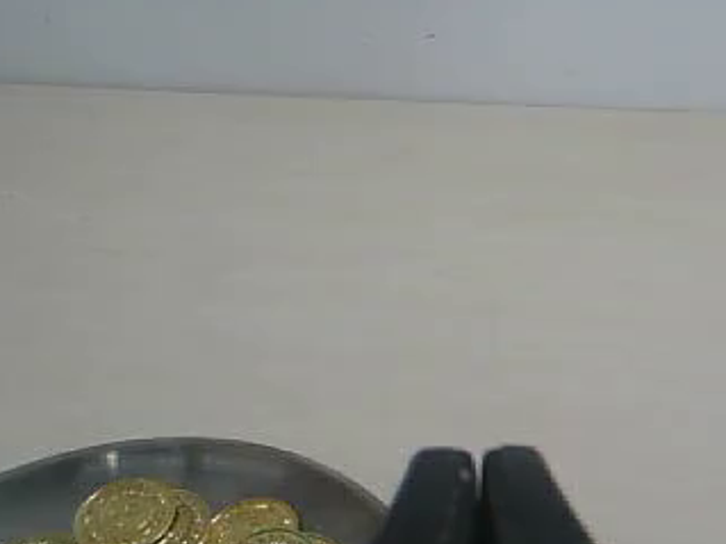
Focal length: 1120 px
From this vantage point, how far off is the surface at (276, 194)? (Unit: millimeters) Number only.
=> 600
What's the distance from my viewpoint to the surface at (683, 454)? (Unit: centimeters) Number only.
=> 41.1
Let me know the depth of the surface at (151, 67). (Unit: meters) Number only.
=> 0.732
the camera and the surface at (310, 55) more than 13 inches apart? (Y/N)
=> Y
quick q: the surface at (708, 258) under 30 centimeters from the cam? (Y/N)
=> N
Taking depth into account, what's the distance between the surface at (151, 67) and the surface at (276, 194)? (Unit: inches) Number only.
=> 7.2
